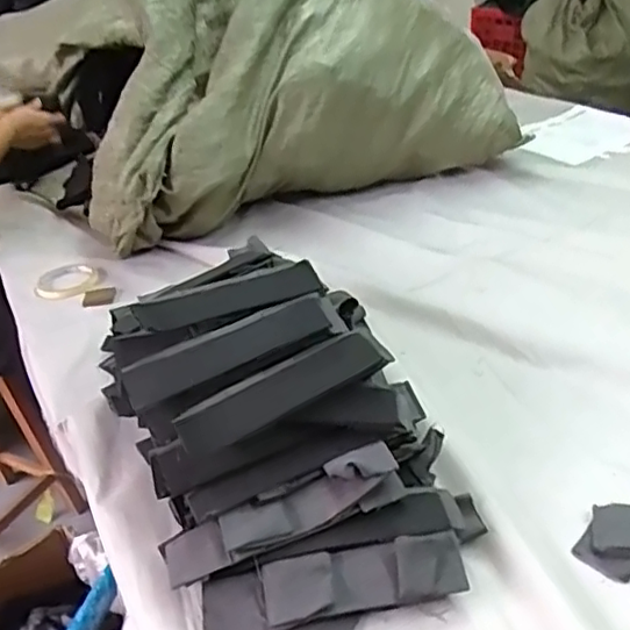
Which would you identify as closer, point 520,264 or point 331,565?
point 331,565

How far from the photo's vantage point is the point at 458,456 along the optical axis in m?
0.618

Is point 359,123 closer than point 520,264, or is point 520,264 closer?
point 520,264

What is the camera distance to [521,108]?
1485mm

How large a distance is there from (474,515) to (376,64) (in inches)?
29.51

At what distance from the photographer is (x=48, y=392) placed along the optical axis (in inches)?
36.20

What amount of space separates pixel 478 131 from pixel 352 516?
830mm

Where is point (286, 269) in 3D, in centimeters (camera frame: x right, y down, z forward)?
(-2.8, -4.5, 67.4)

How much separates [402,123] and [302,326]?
660 mm

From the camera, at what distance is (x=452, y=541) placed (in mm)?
531

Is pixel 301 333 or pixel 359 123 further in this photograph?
pixel 359 123

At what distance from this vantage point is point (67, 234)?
1.208 m

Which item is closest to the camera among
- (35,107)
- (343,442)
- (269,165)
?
(343,442)

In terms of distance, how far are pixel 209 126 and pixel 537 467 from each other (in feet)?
2.173

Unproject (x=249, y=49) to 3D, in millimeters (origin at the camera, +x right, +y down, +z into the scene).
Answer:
(-104, -418, 1074)

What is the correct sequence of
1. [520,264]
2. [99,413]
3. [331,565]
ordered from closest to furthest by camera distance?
1. [331,565]
2. [99,413]
3. [520,264]

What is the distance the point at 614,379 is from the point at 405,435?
0.910 feet

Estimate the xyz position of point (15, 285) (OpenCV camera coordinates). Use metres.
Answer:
(-0.451, -0.045, 1.016)

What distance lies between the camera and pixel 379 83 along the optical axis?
3.580ft

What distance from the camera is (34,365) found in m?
0.937

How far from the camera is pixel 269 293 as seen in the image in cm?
63.7

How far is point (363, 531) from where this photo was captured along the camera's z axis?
0.533 m

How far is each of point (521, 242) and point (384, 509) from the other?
22.31 inches
